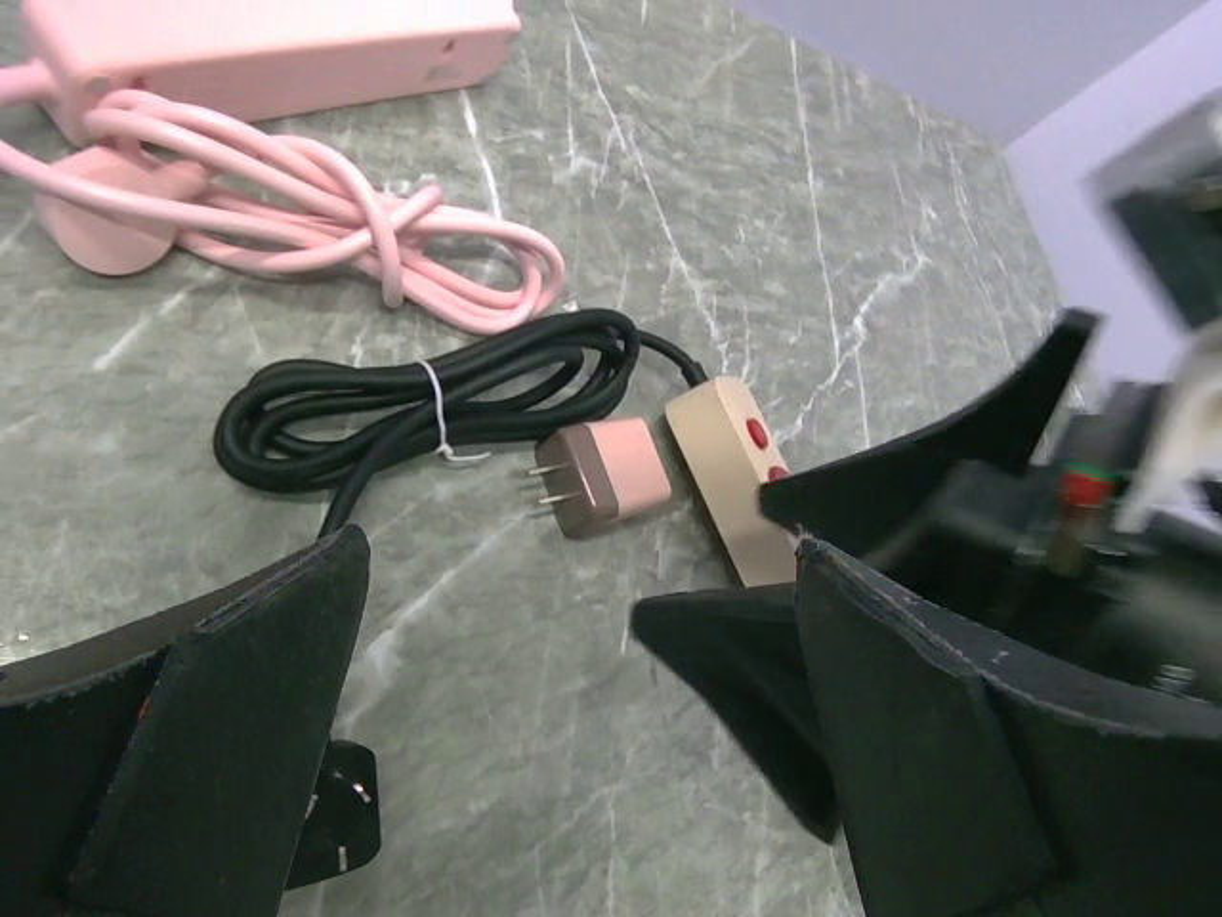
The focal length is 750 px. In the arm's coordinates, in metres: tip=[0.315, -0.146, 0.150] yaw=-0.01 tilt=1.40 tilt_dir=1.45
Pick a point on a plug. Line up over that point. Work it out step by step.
Plug: at (600, 469)
Spot straight below the gripper: (368, 672)
Gap right in the picture ≈ 0.070 m
Gap up in the picture ≈ 0.085 m
Picture right, in the arm's axes = (cos(yaw), sin(yaw)) = (cos(-0.01), sin(-0.01)) = (1.000, -0.010)
Picture up, in the arm's axes = (-sin(yaw), cos(yaw)) = (0.010, 1.000)
Move = gap right × picture right + gap up × picture up = 0.070 × (1.000, -0.010) + 0.085 × (0.010, 1.000) = (0.071, 0.084) m
Goal = tip + move = (0.315, -0.146) + (0.071, 0.084) = (0.386, -0.062) m
Distance to move = √(0.071² + 0.084²) = 0.110 m
Lined up before moving (within 0.02 m)? 0.110 ≥ 0.02, so no
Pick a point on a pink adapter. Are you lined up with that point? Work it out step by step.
Pink adapter: at (235, 62)
Spot straight below the gripper: (368, 672)
Gap right in the picture ≈ -0.095 m
Gap up in the picture ≈ 0.189 m
Picture right, in the arm's axes = (cos(yaw), sin(yaw)) = (cos(-0.01), sin(-0.01)) = (1.000, -0.010)
Picture up, in the arm's axes = (-sin(yaw), cos(yaw)) = (0.010, 1.000)
Move = gap right × picture right + gap up × picture up = -0.095 × (1.000, -0.010) + 0.189 × (0.010, 1.000) = (-0.093, 0.190) m
Goal = tip + move = (0.315, -0.146) + (-0.093, 0.190) = (0.222, 0.044) m
Distance to move = √((-0.093)² + 0.190²) = 0.212 m
Lined up (within 0.02 m)? 0.212 ≥ 0.02, so no
